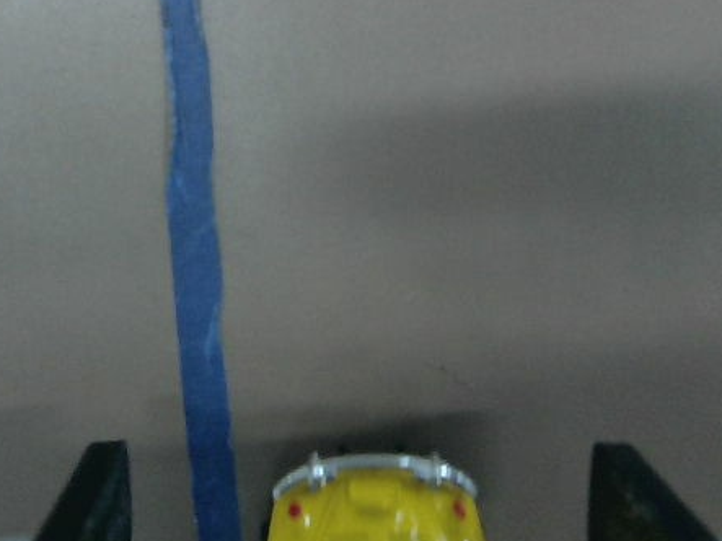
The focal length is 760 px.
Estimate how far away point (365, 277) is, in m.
0.167
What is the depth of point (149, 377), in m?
0.172
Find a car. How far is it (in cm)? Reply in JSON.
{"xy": [352, 514], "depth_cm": 15.1}
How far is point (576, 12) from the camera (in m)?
0.159
